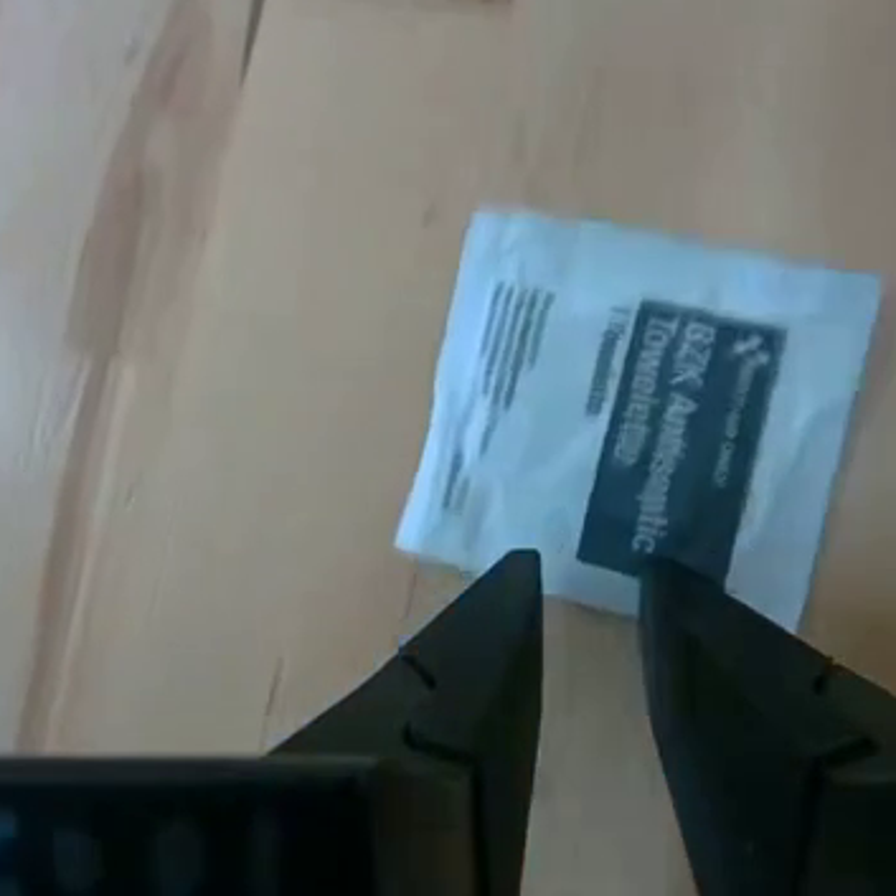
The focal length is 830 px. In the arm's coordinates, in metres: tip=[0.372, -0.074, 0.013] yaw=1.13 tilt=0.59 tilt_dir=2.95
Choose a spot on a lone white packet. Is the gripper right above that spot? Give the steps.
Lone white packet: at (640, 420)
Going straight down, the gripper lands at: (584, 592)
Gap right in the image: about 0.008 m
Gap up in the image: about 0.023 m
Image right, in the arm's axes = (cos(yaw), sin(yaw)) = (cos(1.13), sin(1.13)) = (0.427, 0.904)
Image up, in the arm's axes = (-sin(yaw), cos(yaw)) = (-0.904, 0.427)
Move = gap right * image right + gap up * image up = 0.008 * (0.427, 0.904) + 0.023 * (-0.904, 0.427) = (-0.017, 0.017) m
New position = tip + move = (0.372, -0.074) + (-0.017, 0.017) = (0.355, -0.057) m
Distance to move = sqrt((-0.017)^2 + 0.017^2) = 0.024 m
Lined up (within 0.02 m)? 0.024 >= 0.02, so no
